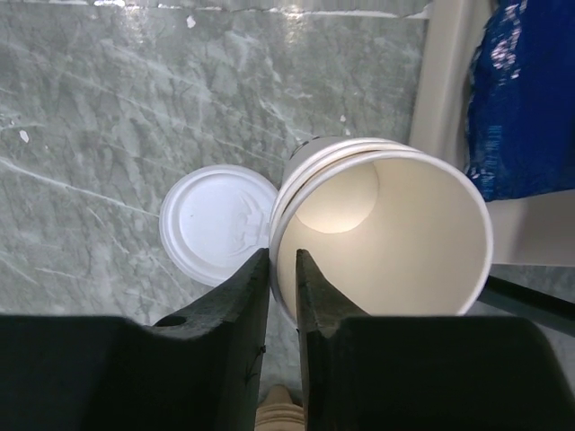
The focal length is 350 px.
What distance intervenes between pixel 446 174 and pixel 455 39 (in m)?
0.145

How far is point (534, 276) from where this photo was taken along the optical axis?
0.317m

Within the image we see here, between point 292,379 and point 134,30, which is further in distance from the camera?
point 292,379

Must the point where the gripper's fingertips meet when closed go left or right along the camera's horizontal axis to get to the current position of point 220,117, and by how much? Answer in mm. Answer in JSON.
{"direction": "left", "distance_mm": 47}

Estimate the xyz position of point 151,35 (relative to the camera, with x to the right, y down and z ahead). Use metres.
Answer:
(-0.095, -0.118, 0.232)

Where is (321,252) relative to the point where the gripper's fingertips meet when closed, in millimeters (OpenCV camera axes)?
(22, 5, 65)

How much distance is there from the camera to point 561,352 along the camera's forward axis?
1.156 feet

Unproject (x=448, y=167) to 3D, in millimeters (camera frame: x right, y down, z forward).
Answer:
(56, -17, 128)

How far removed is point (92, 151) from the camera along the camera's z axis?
10.01 inches

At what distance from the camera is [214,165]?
260 millimetres

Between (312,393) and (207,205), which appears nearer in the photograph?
(312,393)

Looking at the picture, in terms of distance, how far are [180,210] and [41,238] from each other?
11.6 centimetres

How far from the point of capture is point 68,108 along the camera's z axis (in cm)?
24.3

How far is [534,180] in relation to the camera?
215 mm

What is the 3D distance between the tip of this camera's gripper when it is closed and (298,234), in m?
0.067

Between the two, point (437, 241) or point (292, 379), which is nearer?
point (437, 241)

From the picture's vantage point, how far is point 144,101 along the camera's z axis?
0.245 meters

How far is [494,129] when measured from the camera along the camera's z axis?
0.201m

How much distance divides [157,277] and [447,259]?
8.99 inches

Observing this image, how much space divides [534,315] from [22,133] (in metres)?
0.371

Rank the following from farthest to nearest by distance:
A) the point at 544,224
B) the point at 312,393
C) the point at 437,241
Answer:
the point at 544,224 > the point at 437,241 > the point at 312,393

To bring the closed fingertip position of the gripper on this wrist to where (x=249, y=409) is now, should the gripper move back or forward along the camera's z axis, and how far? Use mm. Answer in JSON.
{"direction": "back", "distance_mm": 58}

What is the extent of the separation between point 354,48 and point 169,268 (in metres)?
0.219

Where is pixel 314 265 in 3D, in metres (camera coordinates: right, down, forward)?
(0.007, 0.018, 0.123)

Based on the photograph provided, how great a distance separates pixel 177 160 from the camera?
0.261 m

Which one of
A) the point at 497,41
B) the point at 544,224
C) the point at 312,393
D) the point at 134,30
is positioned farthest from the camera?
the point at 544,224

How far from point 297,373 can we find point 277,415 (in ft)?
0.162
